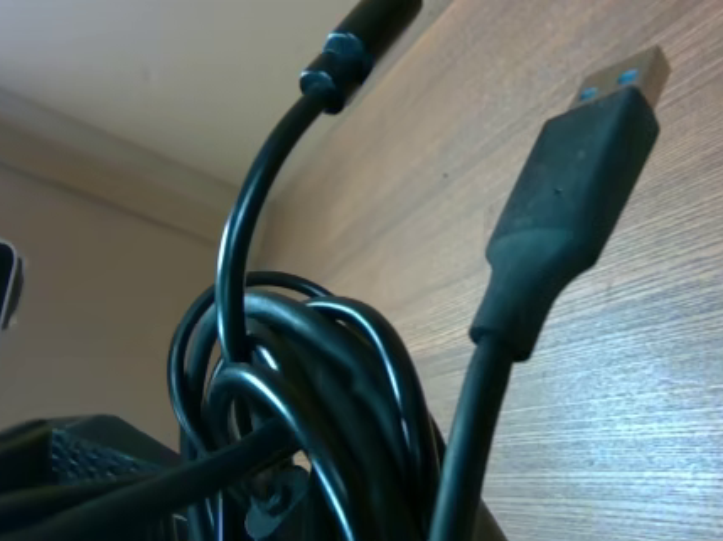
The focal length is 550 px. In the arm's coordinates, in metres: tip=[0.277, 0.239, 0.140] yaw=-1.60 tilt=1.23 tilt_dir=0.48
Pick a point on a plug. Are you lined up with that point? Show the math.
Plug: pixel (577, 179)
Spot straight below the gripper: (423, 503)
Offset right in the picture ≈ 0.038 m
Offset up in the picture ≈ 0.050 m
Picture right, in the arm's axes = (cos(yaw), sin(yaw)) = (cos(-1.60), sin(-1.60)) = (-0.029, -1.000)
Picture up, in the arm's axes = (-sin(yaw), cos(yaw)) = (1.000, -0.029)
Move = offset right * picture right + offset up * picture up = 0.038 * (-0.029, -1.000) + 0.050 * (1.000, -0.029) = (0.049, -0.039) m
Goal = tip + move = (0.277, 0.239) + (0.049, -0.039) = (0.326, 0.200) m
Length of the move = sqrt(0.049^2 + (-0.039)^2) = 0.063 m
Lined up (within 0.02 m)? 0.063 >= 0.02, so no
